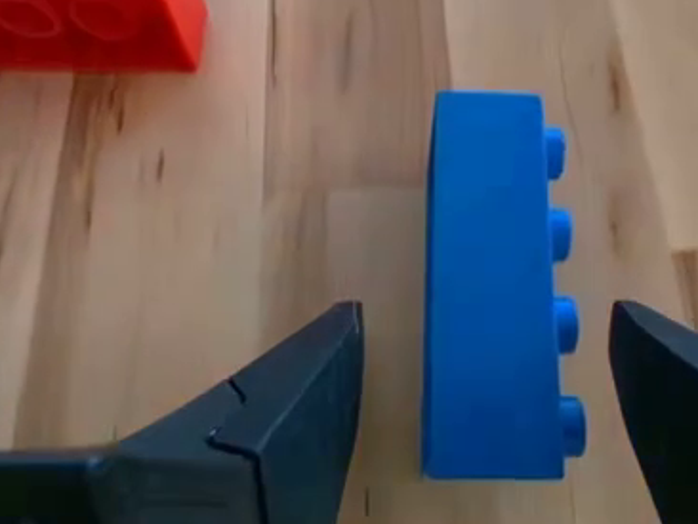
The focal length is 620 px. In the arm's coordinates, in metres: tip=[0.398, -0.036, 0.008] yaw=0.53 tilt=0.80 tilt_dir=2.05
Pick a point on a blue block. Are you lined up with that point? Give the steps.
Blue block: pixel (502, 422)
Where the gripper would land if it went straight down: (494, 326)
Offset right in the image ≈ -0.001 m
Offset up in the image ≈ -0.018 m
Image right, in the arm's axes = (cos(yaw), sin(yaw)) = (cos(0.53), sin(0.53)) = (0.863, 0.506)
Image up, in the arm's axes = (-sin(yaw), cos(yaw)) = (-0.506, 0.863)
Move = offset right × image right + offset up × image up = -0.001 × (0.863, 0.506) + (-0.018) × (-0.506, 0.863) = (0.008, -0.016) m
Target = tip + move = (0.398, -0.036) + (0.008, -0.016) = (0.406, -0.052) m
Length of the move = √(0.008² + (-0.016)²) = 0.018 m
Lined up (within 0.02 m)? 0.018 < 0.02, so yes
